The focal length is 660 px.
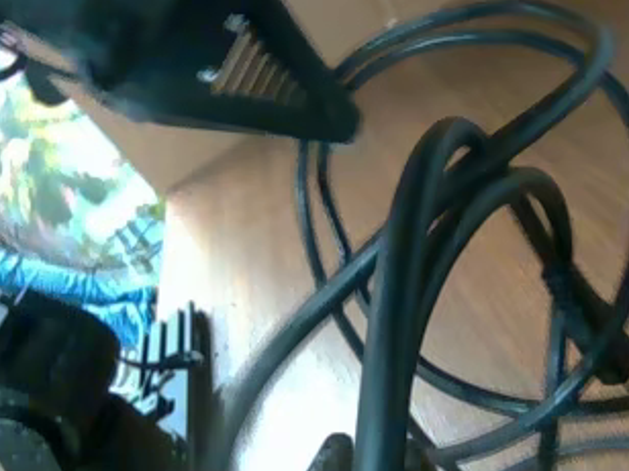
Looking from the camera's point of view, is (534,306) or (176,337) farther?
(176,337)

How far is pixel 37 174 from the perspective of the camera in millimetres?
2531

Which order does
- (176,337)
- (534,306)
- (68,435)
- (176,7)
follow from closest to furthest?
(176,7) < (68,435) < (534,306) < (176,337)

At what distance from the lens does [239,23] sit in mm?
241

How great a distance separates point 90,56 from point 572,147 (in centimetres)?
39.2

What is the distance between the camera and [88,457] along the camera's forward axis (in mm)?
397

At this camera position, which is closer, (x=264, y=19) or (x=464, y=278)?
(x=264, y=19)

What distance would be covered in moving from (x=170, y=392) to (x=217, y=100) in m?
0.33

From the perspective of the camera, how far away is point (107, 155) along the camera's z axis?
8.307 ft

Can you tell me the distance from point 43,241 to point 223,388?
233.3cm

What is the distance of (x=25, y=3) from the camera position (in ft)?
0.72

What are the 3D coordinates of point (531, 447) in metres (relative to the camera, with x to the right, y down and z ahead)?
(0.113, 0.111, 0.336)

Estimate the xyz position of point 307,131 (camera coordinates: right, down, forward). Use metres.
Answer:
(-0.002, -0.041, 0.261)

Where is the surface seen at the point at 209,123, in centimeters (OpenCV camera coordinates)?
(-3.7, -4.0, 24.3)

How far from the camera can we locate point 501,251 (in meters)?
0.46

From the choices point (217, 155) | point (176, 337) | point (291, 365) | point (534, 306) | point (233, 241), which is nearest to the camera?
point (534, 306)

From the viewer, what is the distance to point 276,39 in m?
0.25

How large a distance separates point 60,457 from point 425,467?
0.35 m

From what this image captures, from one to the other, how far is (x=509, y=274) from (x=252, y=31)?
267 mm

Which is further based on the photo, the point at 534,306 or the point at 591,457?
the point at 534,306

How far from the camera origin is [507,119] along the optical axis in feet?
1.90

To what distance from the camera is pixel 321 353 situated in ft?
1.62

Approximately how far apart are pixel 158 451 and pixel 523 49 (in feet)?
1.67
